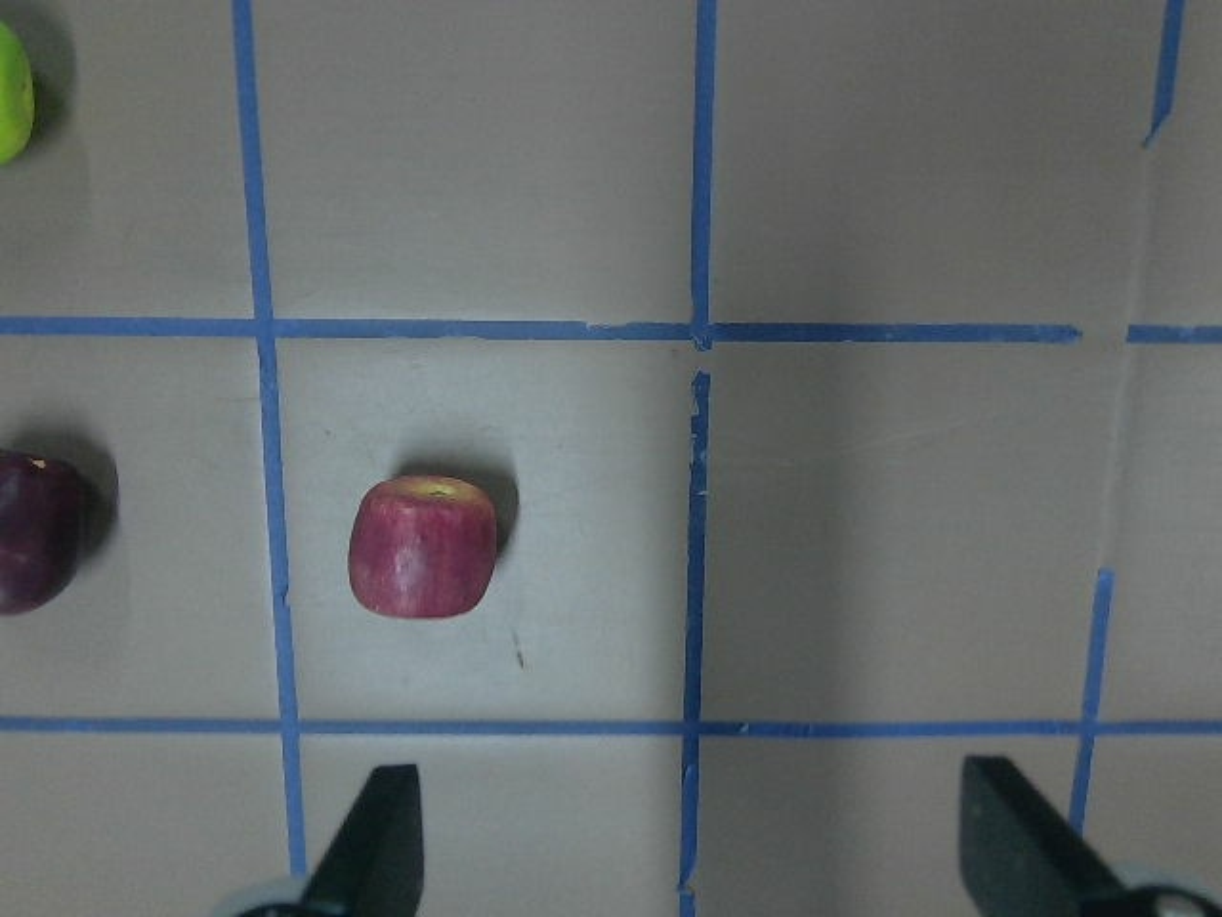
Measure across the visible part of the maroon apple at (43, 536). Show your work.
Real size: about 7.8 cm
Edge pixels: (43, 459), (43, 604)
Size in pixels = 604 - 459 = 145 px
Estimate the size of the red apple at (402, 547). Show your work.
Real size: about 7.3 cm
Edge pixels: (350, 547), (495, 547)
Size in pixels = 495 - 350 = 145 px
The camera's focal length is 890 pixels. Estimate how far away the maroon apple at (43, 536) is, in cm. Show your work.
Depth = focal length * real size / size in pixels = 890 * 7.8 / 145 = 47.9 cm
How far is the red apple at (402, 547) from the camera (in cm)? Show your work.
Depth = focal length * real size / size in pixels = 890 * 7.3 / 145 = 44.8 cm
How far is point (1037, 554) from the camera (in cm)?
52.0
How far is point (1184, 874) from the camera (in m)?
0.573
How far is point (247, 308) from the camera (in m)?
0.482
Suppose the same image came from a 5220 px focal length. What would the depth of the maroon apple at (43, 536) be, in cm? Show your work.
Depth = focal length * real size / size in pixels = 5220 * 7.8 / 145 = 280.8 cm
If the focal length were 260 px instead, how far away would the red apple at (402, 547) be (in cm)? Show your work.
Depth = focal length * real size / size in pixels = 260 * 7.3 / 145 = 13.1 cm
